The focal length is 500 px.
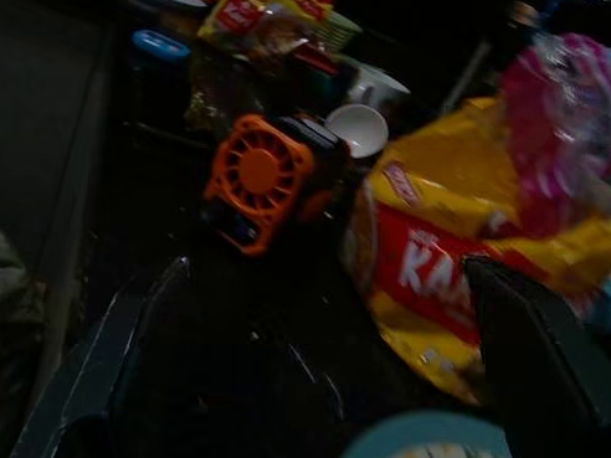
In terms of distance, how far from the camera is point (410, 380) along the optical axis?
1.020 ft

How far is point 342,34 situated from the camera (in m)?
0.964

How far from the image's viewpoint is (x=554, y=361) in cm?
7.6

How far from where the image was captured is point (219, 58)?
29.46 inches

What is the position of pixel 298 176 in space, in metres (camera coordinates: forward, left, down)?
(0.297, 0.004, -0.031)

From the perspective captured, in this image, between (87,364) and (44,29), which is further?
(44,29)

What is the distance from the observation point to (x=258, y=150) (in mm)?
306

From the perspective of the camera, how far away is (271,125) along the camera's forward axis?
0.307 m

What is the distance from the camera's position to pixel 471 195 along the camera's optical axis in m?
0.320

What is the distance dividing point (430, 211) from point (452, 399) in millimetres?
115

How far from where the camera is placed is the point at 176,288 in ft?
0.327

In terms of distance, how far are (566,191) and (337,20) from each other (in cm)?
75.3

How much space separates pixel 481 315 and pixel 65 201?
1018mm

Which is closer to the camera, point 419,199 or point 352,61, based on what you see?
point 419,199

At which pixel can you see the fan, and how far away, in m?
(263, 178), 0.308 m

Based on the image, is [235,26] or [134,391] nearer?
[134,391]

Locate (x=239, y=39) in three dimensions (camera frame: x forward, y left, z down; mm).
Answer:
(764, 105, -299)

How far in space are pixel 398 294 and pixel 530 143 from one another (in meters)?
0.123
